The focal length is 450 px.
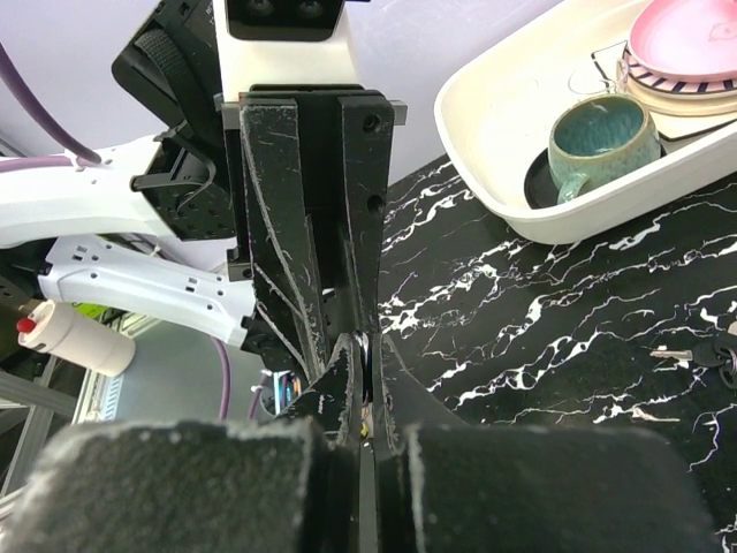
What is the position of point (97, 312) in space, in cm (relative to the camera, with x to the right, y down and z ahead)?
(-57.5, 6.5, 93.2)

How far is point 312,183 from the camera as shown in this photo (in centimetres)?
19.6

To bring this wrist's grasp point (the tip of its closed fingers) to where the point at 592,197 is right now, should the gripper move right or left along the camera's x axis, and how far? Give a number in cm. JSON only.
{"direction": "right", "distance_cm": 20.4}

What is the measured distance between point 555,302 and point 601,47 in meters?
0.385

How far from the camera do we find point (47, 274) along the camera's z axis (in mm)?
407

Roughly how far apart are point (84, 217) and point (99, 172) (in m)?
0.039

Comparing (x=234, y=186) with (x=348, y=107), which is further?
(x=234, y=186)

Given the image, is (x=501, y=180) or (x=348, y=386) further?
(x=501, y=180)

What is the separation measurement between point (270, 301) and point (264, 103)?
9.0 centimetres

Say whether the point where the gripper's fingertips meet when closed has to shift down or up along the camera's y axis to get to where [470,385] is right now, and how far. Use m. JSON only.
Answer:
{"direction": "down", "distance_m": 0.090}

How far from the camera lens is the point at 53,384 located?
7.149 feet

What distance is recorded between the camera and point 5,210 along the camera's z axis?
0.335 metres

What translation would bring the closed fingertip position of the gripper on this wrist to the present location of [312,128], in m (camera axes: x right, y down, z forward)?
(-0.023, -0.082, 0.035)

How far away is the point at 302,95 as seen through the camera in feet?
0.579

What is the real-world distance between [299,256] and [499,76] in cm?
57.4

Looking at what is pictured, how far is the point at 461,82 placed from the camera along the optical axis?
2.045 feet

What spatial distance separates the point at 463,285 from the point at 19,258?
1.474 feet

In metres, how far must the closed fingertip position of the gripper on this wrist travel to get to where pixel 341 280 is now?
0.056

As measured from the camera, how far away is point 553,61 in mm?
630

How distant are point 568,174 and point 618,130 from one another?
0.070 meters

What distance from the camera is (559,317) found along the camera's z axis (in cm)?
46.5

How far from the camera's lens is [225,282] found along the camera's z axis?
0.471 meters

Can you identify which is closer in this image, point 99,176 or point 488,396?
point 99,176

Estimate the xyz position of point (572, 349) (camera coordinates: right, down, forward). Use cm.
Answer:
(19.6, 6.7, 44.1)

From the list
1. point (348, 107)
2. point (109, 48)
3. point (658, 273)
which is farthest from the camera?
point (109, 48)

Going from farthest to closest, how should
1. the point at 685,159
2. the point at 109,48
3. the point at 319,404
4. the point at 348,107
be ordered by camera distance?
the point at 109,48, the point at 685,159, the point at 348,107, the point at 319,404

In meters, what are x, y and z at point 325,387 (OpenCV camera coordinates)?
(-0.011, 0.024, 0.100)
